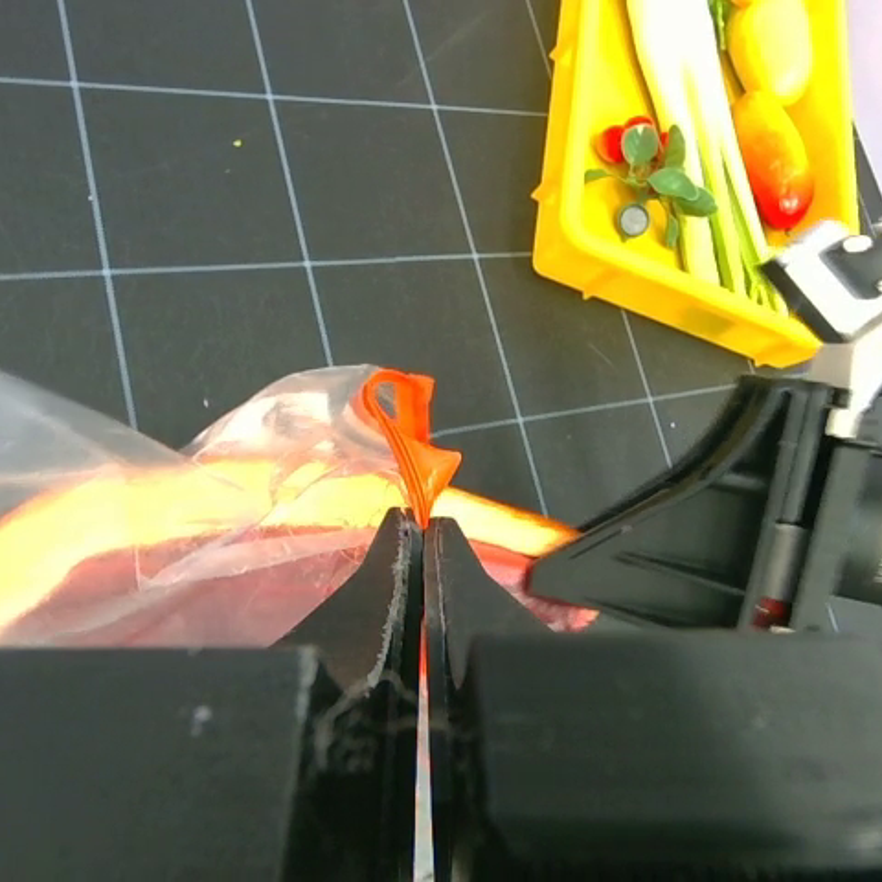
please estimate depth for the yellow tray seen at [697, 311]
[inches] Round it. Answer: 18
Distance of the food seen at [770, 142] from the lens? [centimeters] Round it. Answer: 53
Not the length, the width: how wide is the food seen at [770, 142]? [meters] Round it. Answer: 0.05
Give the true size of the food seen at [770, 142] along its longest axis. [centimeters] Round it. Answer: 11
